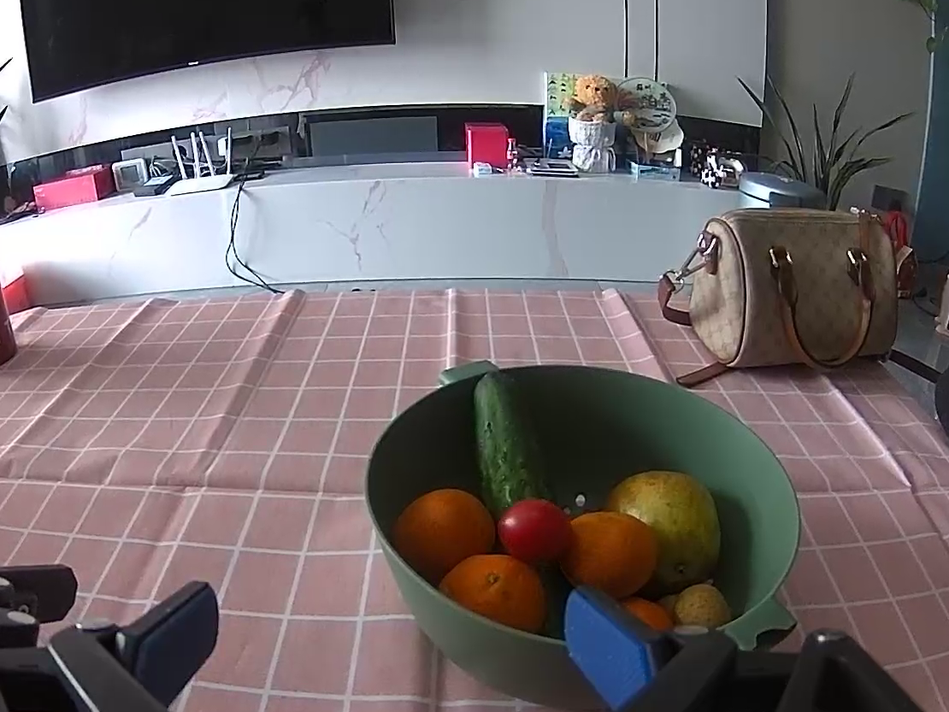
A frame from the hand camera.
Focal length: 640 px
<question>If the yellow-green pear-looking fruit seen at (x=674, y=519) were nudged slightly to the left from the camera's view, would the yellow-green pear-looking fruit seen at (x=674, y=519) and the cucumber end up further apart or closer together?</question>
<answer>closer together</answer>
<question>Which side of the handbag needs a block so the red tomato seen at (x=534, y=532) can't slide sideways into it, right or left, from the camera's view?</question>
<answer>left</answer>
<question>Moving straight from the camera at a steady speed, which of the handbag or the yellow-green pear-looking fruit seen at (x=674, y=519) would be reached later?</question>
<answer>the handbag</answer>
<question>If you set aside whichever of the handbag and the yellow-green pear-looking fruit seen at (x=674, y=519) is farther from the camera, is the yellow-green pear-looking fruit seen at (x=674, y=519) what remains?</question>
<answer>yes</answer>
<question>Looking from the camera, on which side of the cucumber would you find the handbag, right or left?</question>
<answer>right</answer>
